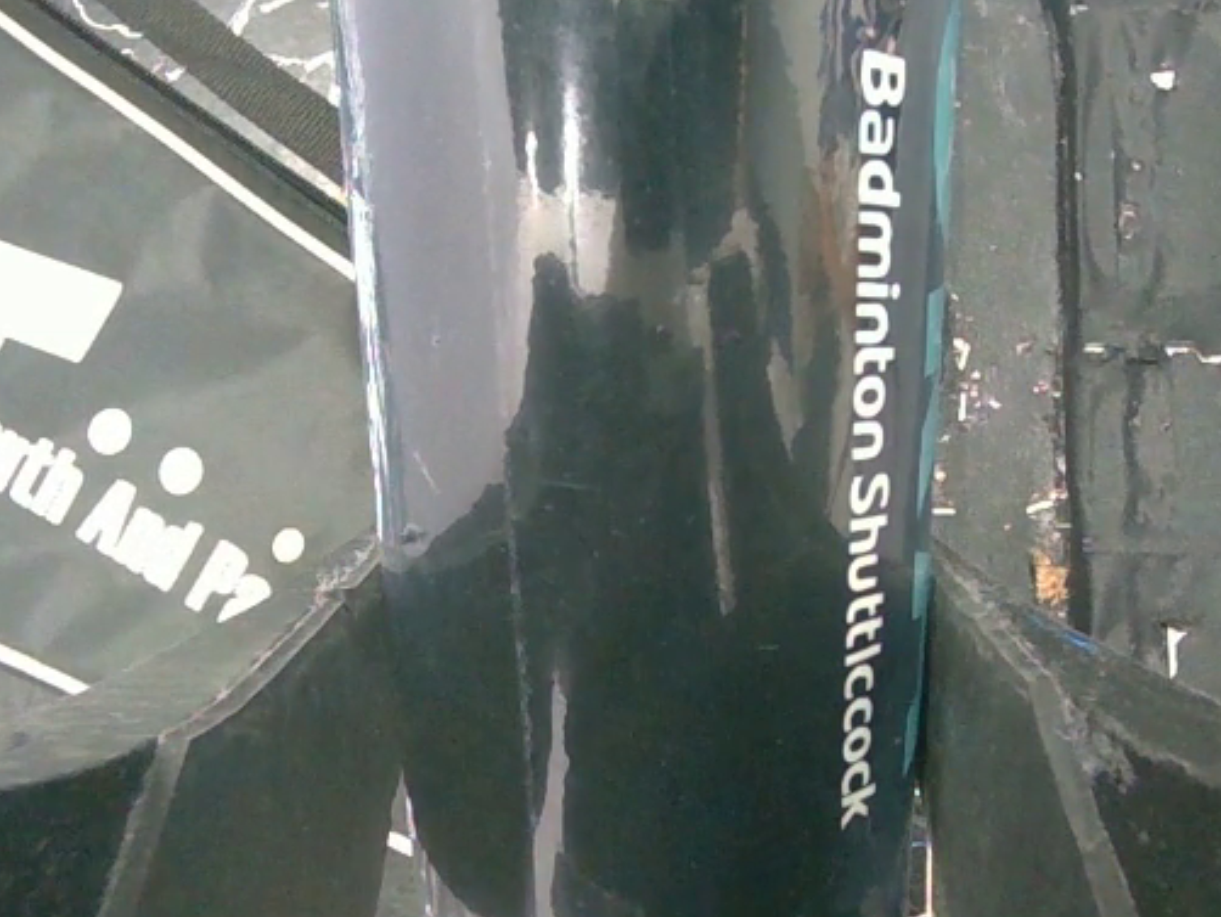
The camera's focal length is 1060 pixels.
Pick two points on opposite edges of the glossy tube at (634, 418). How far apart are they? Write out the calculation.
Actual size ~ 5.6 cm
Endpoints: (373, 418), (935, 418)
Size in pixels = 935 - 373 = 562 px
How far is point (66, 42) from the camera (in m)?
0.324
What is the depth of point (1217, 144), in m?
0.275
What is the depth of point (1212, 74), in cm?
27.9
